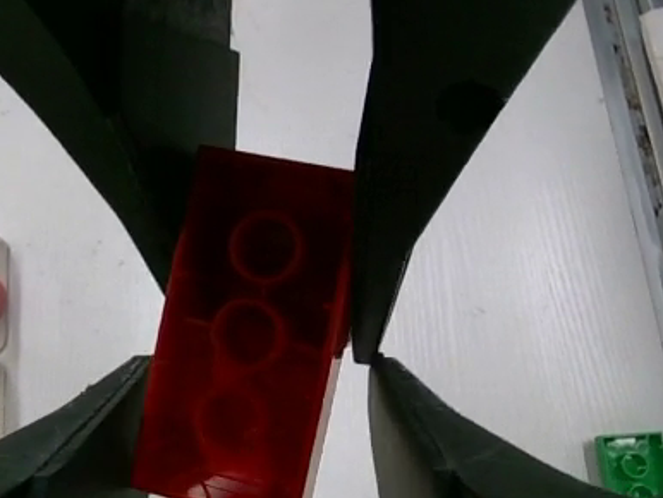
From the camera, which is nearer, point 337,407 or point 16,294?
point 337,407

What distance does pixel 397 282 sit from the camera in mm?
124

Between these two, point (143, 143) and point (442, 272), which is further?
point (442, 272)

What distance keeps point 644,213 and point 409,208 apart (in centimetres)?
34.3

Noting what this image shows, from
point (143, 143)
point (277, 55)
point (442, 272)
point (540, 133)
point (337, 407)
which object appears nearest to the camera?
point (143, 143)

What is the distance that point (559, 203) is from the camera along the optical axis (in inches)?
16.09

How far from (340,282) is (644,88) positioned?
0.383 m

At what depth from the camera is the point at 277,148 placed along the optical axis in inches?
16.98

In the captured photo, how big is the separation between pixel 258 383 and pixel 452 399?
0.269 meters

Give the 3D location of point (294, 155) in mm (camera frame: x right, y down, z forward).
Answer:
(-24, -58, 429)

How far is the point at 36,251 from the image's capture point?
1.357 feet

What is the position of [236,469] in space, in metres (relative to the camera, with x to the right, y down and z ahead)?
(-0.017, 0.040, 0.118)

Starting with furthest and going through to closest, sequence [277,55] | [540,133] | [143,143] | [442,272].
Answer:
[277,55] → [540,133] → [442,272] → [143,143]

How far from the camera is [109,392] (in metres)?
0.116

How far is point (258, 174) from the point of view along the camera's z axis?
0.123 meters

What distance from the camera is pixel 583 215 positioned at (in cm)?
40.5

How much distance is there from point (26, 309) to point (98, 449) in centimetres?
33.6

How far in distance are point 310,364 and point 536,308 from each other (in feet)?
0.959

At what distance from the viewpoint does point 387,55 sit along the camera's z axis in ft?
0.272

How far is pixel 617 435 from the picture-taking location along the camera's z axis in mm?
354

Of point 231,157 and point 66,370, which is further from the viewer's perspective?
point 66,370

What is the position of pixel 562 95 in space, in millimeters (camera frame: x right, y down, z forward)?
(143, -95, 435)

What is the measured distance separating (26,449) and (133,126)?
50 millimetres
